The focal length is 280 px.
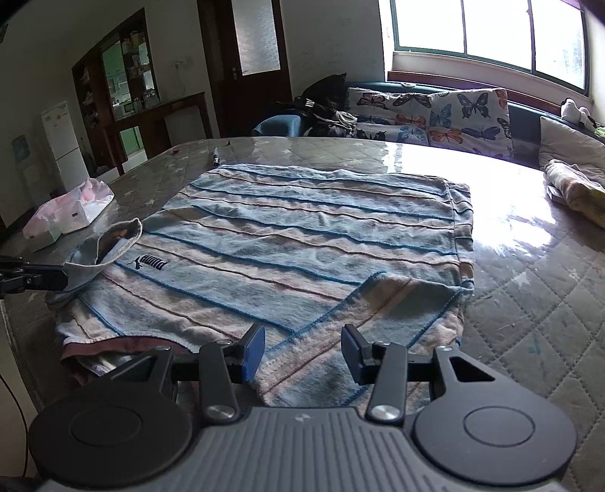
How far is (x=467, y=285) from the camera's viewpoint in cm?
19.2

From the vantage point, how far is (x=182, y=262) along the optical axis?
272 millimetres

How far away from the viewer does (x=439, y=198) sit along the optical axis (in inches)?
12.53

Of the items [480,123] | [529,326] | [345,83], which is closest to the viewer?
[529,326]

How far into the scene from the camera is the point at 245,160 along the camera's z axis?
1.718ft

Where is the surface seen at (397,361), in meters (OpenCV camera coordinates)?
(0.029, 0.031, 0.081)

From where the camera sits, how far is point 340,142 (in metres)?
0.56

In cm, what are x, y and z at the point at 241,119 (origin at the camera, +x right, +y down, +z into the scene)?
(-64.4, -148.1, 257.2)

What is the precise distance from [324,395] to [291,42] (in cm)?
248.2

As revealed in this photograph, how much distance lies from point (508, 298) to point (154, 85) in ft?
12.47

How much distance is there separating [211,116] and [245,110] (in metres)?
0.41

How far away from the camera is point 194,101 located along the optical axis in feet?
7.94

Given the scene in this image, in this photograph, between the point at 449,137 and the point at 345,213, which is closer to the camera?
the point at 345,213

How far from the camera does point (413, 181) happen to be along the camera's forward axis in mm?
358

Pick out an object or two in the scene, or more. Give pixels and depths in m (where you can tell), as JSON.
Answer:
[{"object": "crumpled beige garment", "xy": [579, 193]}, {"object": "butterfly-print sofa", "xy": [435, 117], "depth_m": 1.491}, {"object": "Puma logo", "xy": [149, 263], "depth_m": 0.274}]

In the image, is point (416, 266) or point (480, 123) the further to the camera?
point (480, 123)

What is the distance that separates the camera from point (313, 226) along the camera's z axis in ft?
0.99

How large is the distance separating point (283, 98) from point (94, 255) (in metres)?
2.44
